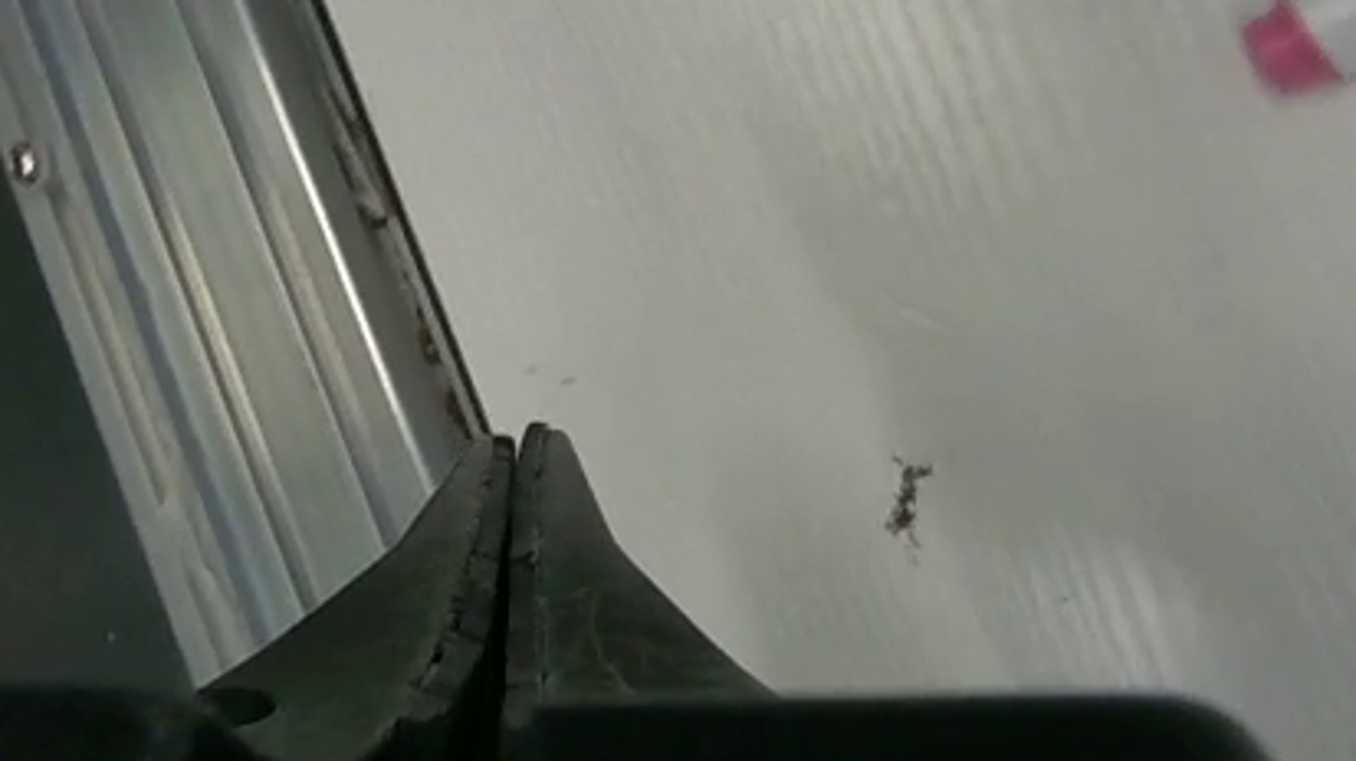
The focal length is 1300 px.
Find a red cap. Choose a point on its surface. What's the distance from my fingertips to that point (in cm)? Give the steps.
Where the fingertips would meet: at (522, 459), depth ≈ 14.9 cm
Red cap: at (1288, 54), depth ≈ 15.6 cm
Ahead = object depth - fingertip depth = 15.6 - 14.9 = 0.7 cm
Right of the fingertips ≈ 9.2 cm
Down from the fingertips ≈ -4.8 cm
Straight-line distance = √(ahead² + right² + down²) = √(0.7² + 9.2² + (-4.8)²) = 10.4 cm
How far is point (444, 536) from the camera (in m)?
0.107
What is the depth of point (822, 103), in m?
0.193
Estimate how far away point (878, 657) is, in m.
0.200
